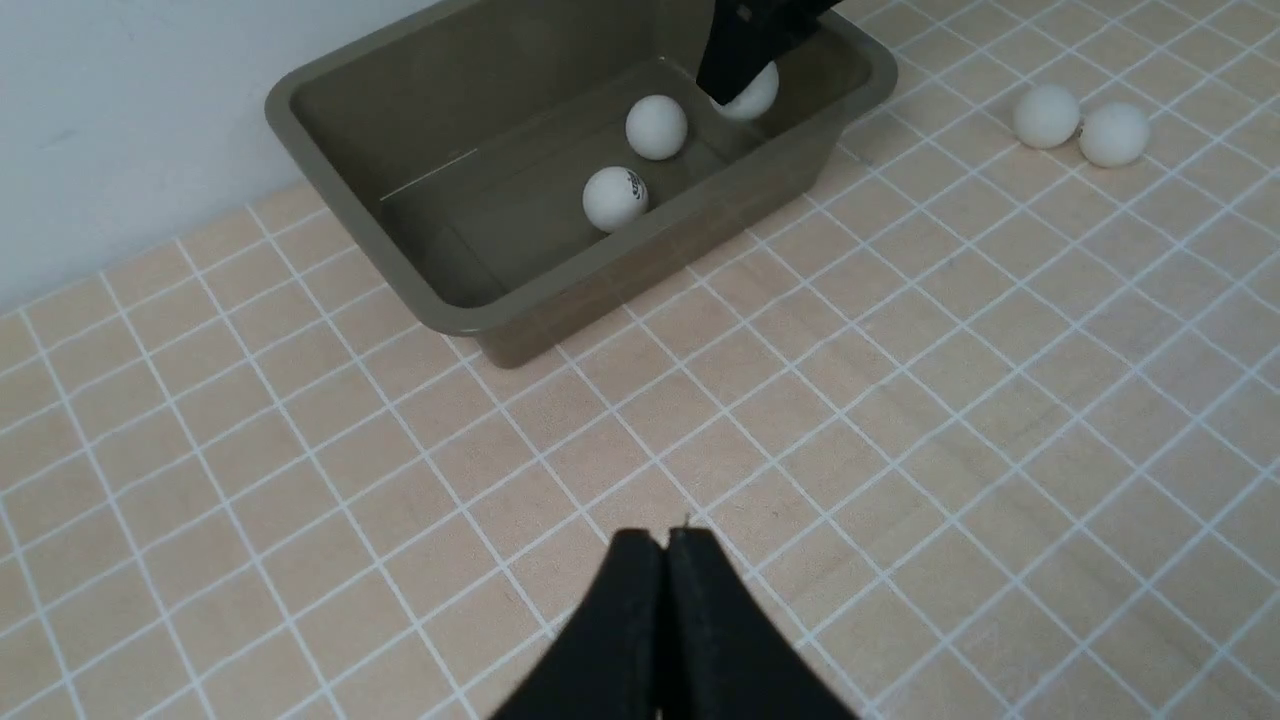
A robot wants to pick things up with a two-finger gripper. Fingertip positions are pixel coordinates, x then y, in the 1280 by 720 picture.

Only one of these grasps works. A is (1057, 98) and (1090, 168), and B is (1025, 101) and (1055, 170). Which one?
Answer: B

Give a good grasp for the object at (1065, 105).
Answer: [[1007, 100], [1052, 174]]

